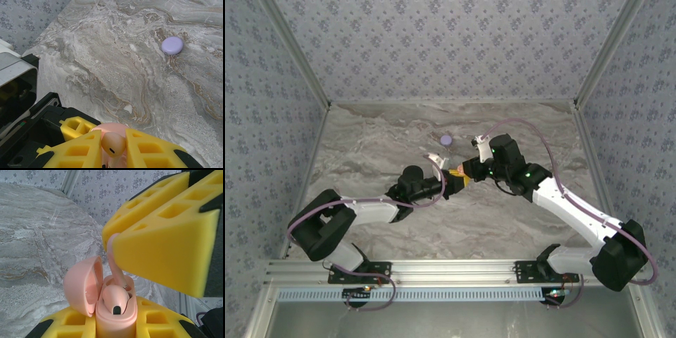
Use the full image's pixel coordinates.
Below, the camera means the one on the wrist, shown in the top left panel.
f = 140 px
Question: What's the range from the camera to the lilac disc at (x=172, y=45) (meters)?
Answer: The depth is 0.330 m.

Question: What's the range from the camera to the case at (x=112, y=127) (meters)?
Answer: The depth is 0.110 m.

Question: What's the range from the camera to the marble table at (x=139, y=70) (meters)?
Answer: The depth is 0.353 m.

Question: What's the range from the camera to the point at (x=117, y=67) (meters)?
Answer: The depth is 0.379 m.

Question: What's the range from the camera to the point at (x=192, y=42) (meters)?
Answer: The depth is 0.337 m.

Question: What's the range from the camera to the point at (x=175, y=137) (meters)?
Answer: The depth is 0.261 m.

